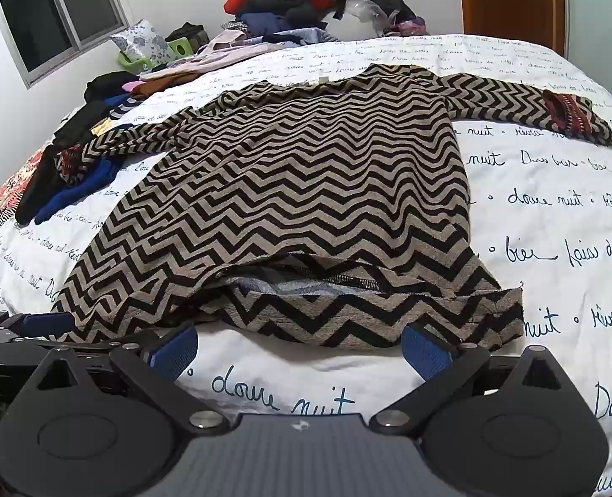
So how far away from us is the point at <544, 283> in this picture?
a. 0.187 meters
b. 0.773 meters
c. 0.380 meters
a.

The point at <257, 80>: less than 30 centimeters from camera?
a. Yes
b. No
b.

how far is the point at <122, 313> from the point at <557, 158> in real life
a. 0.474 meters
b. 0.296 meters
a.

